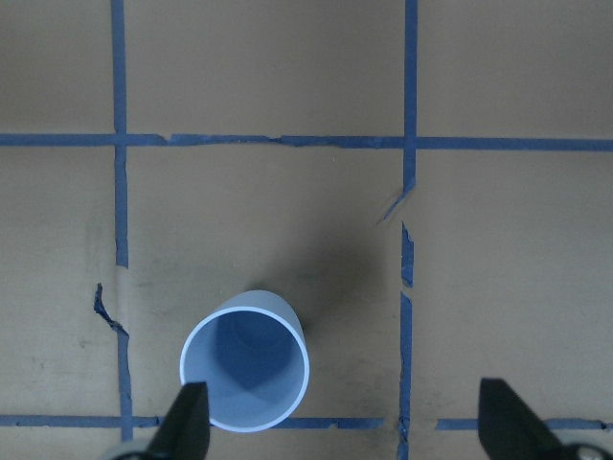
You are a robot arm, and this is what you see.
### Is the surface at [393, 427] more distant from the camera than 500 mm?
no

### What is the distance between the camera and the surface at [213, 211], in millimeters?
362 mm, roughly.

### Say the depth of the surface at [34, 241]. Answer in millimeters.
Roughly 364 mm.

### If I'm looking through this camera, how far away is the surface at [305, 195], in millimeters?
362 mm, roughly.

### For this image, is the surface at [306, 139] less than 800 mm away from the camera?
yes

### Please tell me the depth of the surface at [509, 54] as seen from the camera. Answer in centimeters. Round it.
Around 35 cm.

